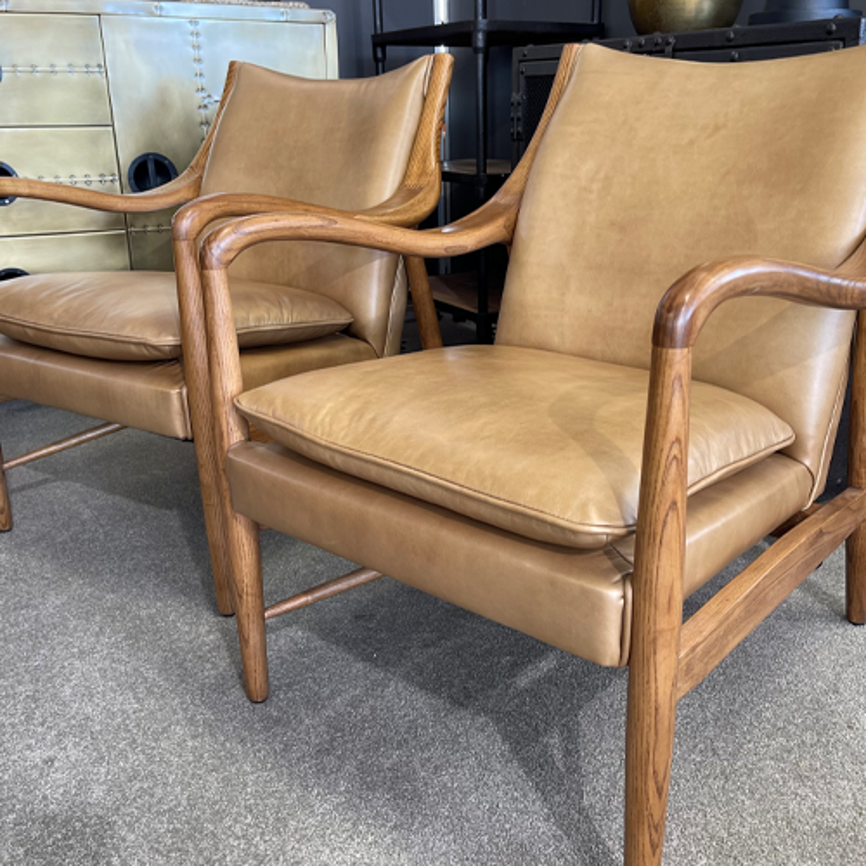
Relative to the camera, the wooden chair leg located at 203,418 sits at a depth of 203cm.
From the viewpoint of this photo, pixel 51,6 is 298cm away.
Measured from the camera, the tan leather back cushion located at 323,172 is 234cm away.
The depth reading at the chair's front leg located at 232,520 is 187cm.
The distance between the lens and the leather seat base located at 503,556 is 155cm.
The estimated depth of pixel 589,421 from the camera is 161cm.
